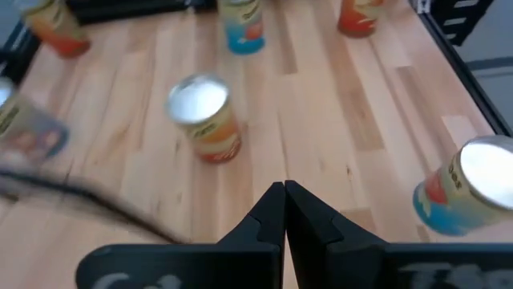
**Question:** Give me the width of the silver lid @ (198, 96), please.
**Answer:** 68 mm

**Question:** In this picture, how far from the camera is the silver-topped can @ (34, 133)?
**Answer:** 338 mm

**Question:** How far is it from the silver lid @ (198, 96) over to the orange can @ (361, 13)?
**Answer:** 297 mm

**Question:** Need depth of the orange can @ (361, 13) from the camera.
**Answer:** 399 mm

